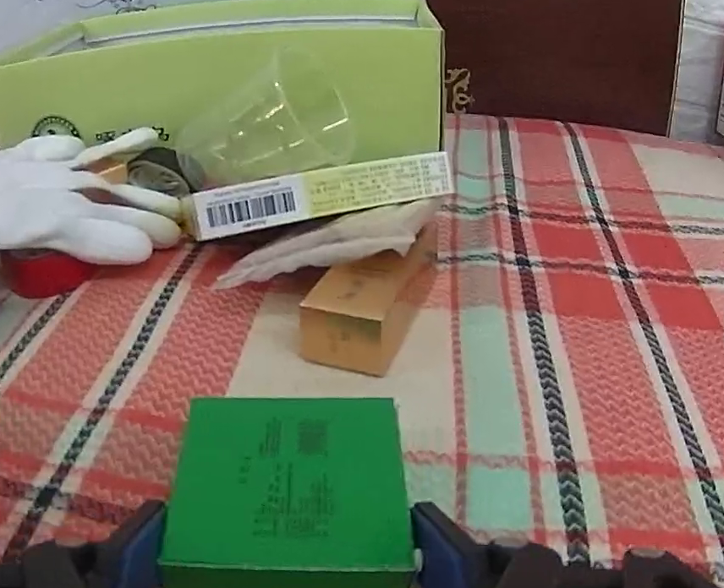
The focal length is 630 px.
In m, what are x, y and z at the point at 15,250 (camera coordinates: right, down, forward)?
(-0.154, -0.023, 0.252)

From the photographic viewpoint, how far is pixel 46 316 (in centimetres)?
24.7

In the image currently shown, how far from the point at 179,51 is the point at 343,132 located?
101 mm

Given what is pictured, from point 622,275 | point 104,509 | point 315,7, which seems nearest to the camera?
point 104,509

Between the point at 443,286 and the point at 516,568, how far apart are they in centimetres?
19.0

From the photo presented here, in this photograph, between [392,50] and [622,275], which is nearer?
[622,275]

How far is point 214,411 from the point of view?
6.18 inches

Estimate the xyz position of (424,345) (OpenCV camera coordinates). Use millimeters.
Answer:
(23, 19, 235)

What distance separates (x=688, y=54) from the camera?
17.97 inches

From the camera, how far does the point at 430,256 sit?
0.268 m

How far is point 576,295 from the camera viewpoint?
0.870ft

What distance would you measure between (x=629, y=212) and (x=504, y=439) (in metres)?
0.201

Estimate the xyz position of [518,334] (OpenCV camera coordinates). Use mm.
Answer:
(62, 15, 242)

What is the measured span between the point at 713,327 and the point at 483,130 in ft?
0.764

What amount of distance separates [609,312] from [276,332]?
0.458 feet

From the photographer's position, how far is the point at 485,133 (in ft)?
1.400

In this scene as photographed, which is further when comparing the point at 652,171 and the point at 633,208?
the point at 652,171

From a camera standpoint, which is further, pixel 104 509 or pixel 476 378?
pixel 476 378

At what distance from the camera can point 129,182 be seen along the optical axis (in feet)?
1.065

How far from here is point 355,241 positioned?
8.95 inches

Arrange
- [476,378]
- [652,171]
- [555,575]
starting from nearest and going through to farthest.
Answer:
[555,575] < [476,378] < [652,171]

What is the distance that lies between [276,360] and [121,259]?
0.093 metres

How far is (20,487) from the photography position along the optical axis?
16.7cm
